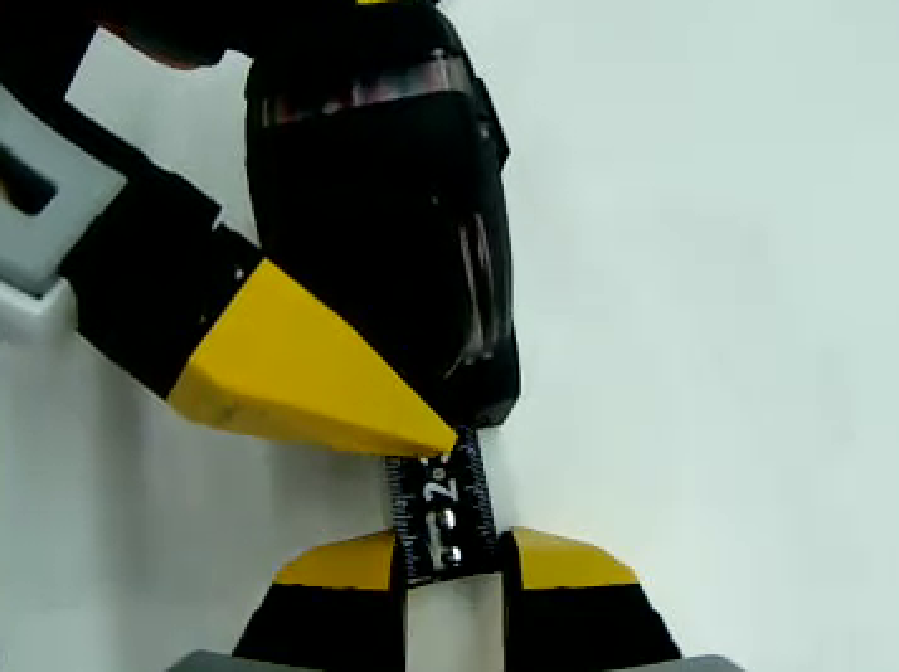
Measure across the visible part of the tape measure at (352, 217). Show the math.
True span ≈ 4.2 cm
Edge pixels: (258, 223), (504, 209)
Apparent span = √((504 − 258)² + (223 − 209)²) = 246 px
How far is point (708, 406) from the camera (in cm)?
13.5
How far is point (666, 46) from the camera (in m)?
0.21
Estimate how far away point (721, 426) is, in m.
0.13
